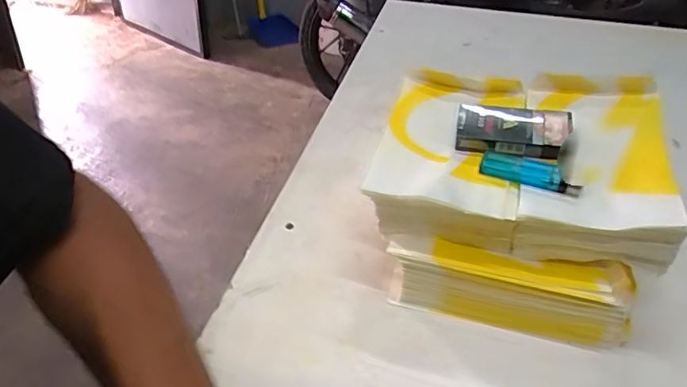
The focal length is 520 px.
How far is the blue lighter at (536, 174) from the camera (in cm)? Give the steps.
Opposite edges: (479, 164), (581, 188)
True size: about 8.8 cm
Apparent size = sqrt((581 - 479)^2 + (188 - 164)^2) = 105 px
Distance from the camera = focal length * true size / apparent size = 520 * 8.8 / 105 = 43.6 cm
